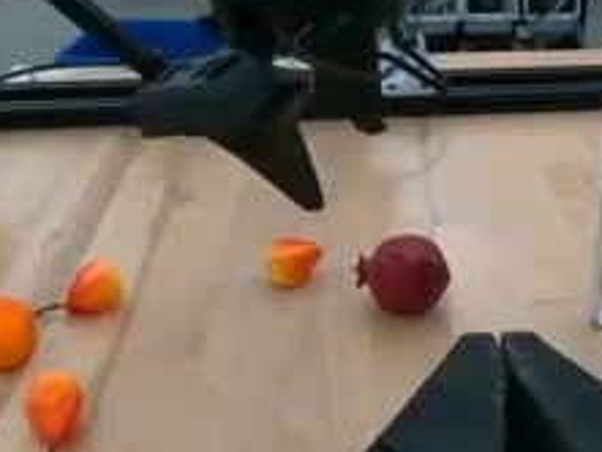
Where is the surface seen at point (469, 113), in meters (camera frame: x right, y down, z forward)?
(0.155, -0.103, 0.792)

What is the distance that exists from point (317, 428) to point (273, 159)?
0.439 feet

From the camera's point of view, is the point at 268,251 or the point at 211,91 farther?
the point at 268,251

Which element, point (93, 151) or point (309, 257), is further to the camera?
point (93, 151)

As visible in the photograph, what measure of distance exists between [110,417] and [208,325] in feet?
0.29

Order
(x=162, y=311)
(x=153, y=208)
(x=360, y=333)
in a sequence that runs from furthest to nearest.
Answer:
(x=153, y=208) > (x=162, y=311) > (x=360, y=333)

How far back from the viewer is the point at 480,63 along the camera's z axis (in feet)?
2.96

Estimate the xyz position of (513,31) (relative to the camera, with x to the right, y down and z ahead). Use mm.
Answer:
(573, -523, 2315)

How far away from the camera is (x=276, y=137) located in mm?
414

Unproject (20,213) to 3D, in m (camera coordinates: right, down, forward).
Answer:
(-0.201, -0.009, 0.671)

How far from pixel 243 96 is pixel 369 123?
39.6cm

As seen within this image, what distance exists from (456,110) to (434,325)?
33.4 centimetres

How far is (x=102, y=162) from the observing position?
29.55 inches

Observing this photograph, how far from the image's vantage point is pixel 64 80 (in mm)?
907

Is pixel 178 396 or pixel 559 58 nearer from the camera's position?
pixel 178 396

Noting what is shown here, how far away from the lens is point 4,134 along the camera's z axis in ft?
2.67

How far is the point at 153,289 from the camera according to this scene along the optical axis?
1.852ft

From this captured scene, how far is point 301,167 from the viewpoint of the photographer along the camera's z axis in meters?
0.43

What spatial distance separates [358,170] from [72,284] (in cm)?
25.3

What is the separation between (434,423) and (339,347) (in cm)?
42.1

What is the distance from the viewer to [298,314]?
527 mm

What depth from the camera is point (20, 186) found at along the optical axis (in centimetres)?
71.6

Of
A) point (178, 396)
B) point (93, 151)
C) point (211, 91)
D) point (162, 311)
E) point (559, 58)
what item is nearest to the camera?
point (211, 91)
